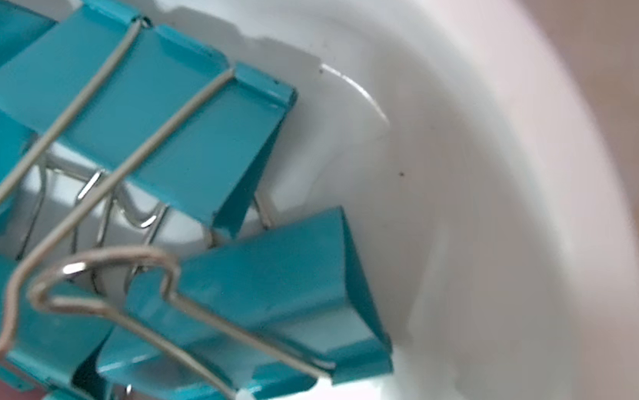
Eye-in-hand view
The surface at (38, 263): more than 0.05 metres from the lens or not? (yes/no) yes
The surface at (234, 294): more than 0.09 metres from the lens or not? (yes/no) yes
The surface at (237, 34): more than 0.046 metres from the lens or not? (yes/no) yes
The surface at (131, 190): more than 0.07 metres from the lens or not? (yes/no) yes
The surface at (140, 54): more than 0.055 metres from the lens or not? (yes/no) yes
